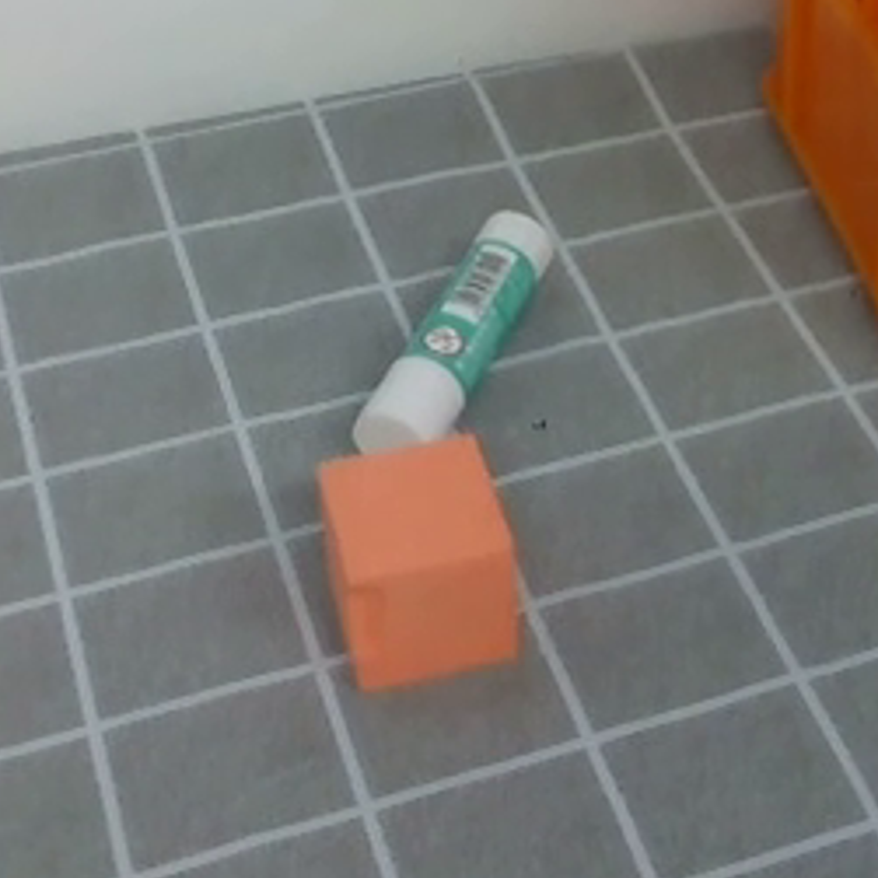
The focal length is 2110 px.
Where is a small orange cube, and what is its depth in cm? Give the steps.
Pixel: (418, 526)
Endpoints: (398, 447), (443, 674)
Apparent size = sqrt((443 - 398)^2 + (674 - 447)^2) = 231 px
Actual size ≈ 5.1 cm
Depth = focal length * actual size / apparent size = 2110 * 5.1 / 231 = 46.6 cm
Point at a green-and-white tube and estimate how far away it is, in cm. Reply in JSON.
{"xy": [418, 404], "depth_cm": 51.7}
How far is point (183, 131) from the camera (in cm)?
62.9
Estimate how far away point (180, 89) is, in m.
0.632
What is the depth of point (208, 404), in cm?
53.8
